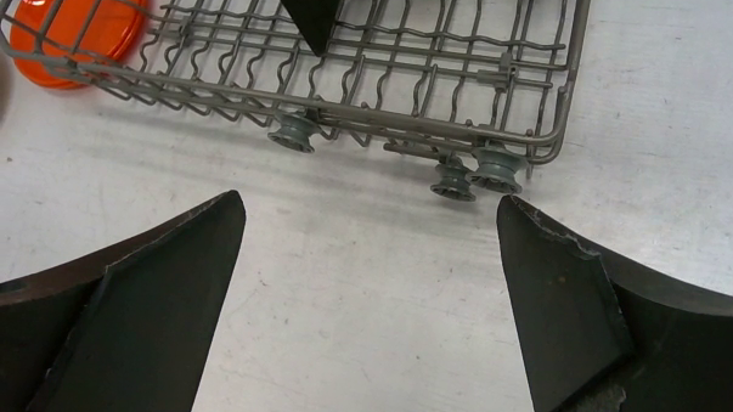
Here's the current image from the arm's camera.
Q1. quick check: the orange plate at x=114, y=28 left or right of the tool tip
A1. My answer: left.

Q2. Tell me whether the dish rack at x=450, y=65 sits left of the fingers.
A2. no

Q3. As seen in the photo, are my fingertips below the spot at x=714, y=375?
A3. No.

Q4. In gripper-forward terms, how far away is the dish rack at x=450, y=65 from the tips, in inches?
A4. Roughly 7.7 in ahead of the tips.

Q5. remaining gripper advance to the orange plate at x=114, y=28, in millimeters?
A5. About 281 mm, forward only.

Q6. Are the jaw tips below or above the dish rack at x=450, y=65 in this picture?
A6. The jaw tips appear below the dish rack at x=450, y=65 in the picture.

